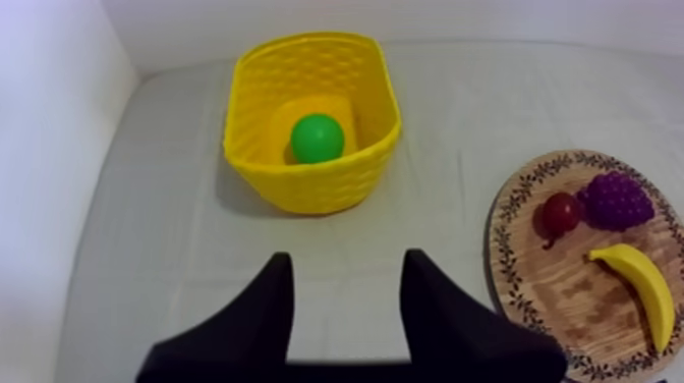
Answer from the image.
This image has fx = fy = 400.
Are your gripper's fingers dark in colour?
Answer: Yes, they're black.
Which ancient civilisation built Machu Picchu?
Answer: The Inca.
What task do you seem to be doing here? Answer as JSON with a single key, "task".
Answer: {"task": "Probably moving objects between the basket and the round plate, though your gripper is empty and the exact goal isn't clear"}
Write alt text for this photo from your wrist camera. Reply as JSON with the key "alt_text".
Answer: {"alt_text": "A robot gripper above a pale surface, with a yellow basket holding a green ball and a round patterned wooden plate of fruit to the right."}
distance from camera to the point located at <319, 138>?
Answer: About 469 millimeters
